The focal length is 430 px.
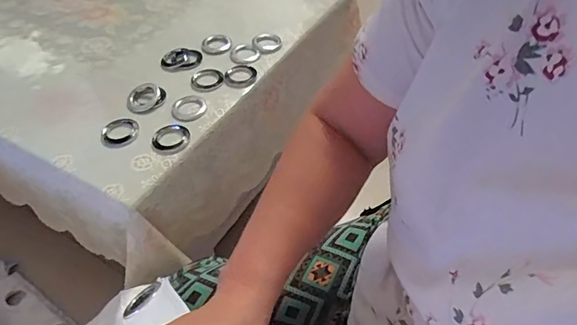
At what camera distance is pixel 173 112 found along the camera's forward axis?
77.8 centimetres

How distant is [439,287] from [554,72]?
0.146m

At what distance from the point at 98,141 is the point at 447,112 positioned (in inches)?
26.16

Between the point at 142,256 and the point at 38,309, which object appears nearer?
the point at 142,256

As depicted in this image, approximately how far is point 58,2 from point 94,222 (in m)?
0.659

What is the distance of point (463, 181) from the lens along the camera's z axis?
0.274m

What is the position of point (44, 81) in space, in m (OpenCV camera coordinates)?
(-0.526, -0.173, 0.915)

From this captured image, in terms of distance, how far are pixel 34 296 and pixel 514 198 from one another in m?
1.116

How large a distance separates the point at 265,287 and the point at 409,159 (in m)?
0.145

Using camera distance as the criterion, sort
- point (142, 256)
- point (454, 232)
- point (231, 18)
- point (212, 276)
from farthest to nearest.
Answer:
1. point (231, 18)
2. point (142, 256)
3. point (212, 276)
4. point (454, 232)

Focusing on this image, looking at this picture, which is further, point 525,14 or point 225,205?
point 225,205

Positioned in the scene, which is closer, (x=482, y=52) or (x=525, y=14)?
(x=525, y=14)

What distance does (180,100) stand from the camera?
79.6 cm

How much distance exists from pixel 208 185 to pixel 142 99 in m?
0.204

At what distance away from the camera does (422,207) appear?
306 mm

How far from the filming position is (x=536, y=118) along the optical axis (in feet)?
0.768

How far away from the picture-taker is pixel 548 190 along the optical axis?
22.7cm

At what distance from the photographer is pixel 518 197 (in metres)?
0.241

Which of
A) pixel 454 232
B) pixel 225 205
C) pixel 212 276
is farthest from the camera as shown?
pixel 225 205

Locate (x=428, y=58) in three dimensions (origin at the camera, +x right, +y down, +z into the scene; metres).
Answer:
(0.094, -0.070, 0.289)

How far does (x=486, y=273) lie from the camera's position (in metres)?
0.256

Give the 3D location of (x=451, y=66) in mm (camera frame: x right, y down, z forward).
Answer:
(103, -61, 272)

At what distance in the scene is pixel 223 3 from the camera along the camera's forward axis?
3.330 feet
